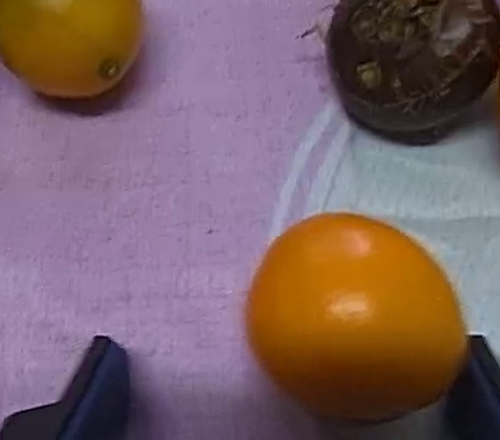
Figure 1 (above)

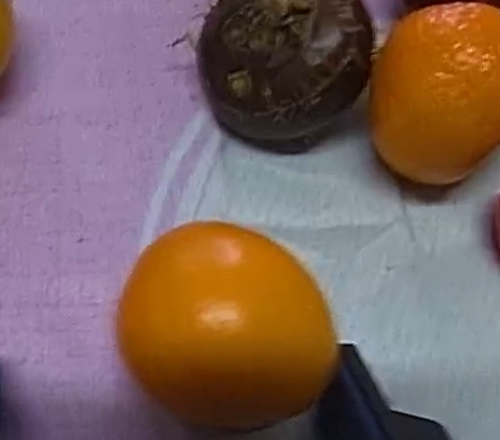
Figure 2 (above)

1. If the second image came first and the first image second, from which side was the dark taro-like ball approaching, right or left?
left
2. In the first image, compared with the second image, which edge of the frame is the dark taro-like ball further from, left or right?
left
